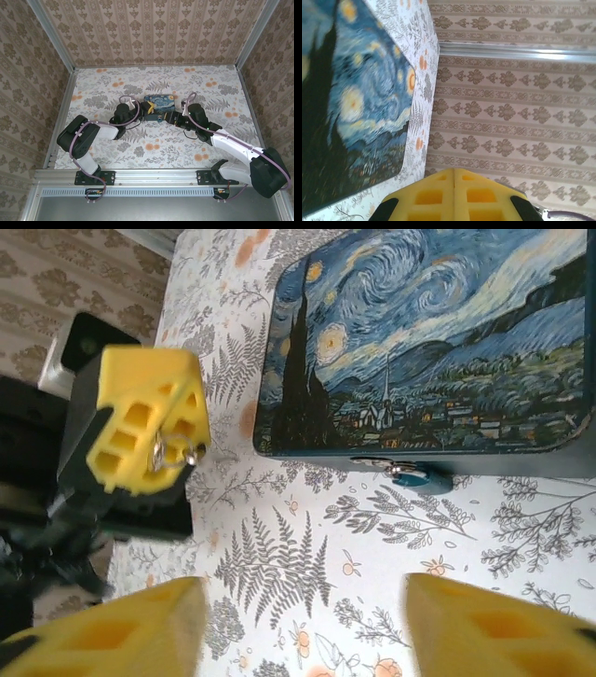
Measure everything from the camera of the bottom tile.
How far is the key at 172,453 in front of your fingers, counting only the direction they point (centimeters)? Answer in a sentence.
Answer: To be level with the key at 172,453, the gripper must still advance 7.7 cm.
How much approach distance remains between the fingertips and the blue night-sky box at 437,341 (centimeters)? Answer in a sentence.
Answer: Looking down the gripper's axis, the fingertips are behind the blue night-sky box at 437,341 by 8.2 cm.
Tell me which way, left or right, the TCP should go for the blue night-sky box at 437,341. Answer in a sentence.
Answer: Compared with the jaws, the blue night-sky box at 437,341 is off to the right.
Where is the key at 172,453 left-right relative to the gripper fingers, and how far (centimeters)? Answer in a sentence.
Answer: The horizontal offset in the image from the tool tip to the key at 172,453 is 5.8 cm left.
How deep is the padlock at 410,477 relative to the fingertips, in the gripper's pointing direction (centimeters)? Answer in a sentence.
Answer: The forward offset of the padlock at 410,477 from the gripper's fingertips along the approach axis is 10.0 cm.
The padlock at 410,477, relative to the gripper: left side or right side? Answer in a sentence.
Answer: To grasp the padlock at 410,477, the jaws have to slide right.
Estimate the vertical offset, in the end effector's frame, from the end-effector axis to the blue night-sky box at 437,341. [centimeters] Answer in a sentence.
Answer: In the eye-in-hand camera, the up/down gap between the gripper's aim and the blue night-sky box at 437,341 is 5.0 cm up.
